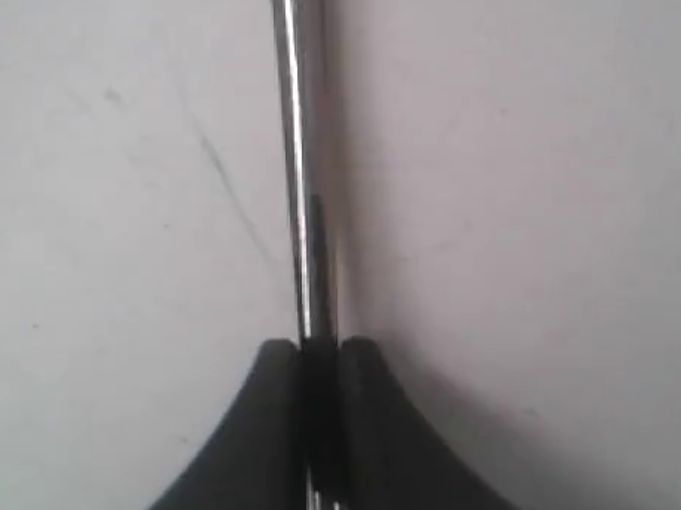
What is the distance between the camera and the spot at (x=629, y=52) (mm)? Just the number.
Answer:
134
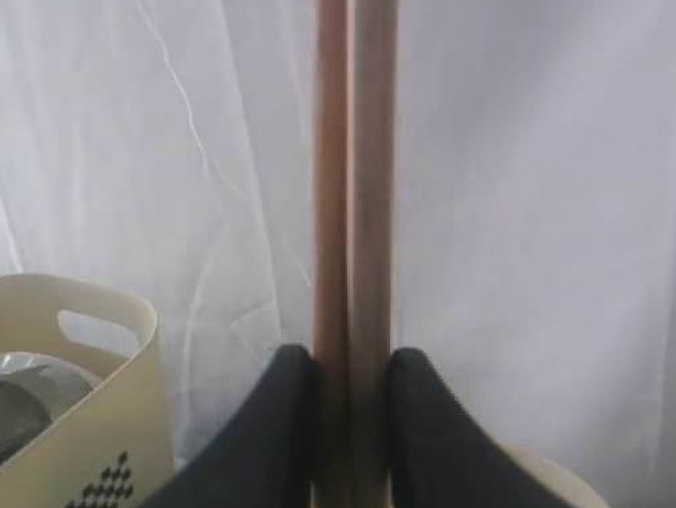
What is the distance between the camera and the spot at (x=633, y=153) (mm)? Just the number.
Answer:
327
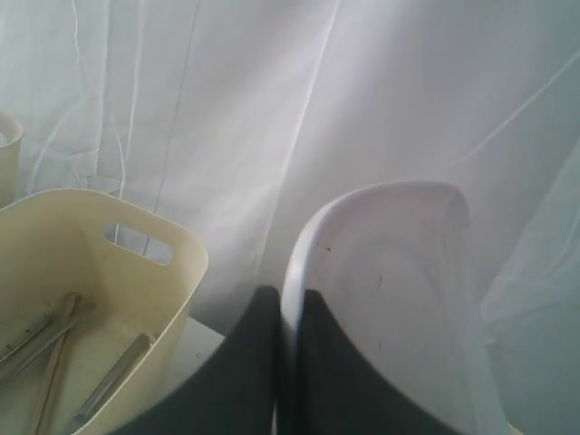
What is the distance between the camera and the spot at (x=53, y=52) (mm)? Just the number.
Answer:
586
